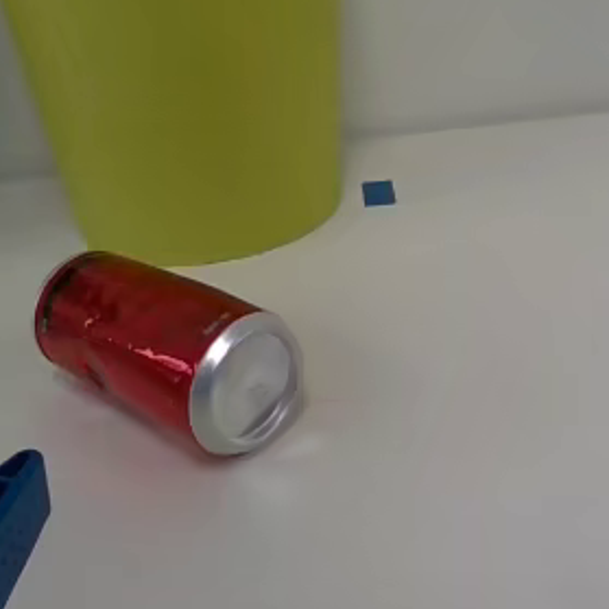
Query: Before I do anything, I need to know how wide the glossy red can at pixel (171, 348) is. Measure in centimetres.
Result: 5.4 cm
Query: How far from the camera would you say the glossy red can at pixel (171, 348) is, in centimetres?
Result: 29.4 cm
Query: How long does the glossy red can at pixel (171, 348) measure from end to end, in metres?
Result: 0.112 m
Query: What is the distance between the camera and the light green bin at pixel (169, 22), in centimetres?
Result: 39.1 cm
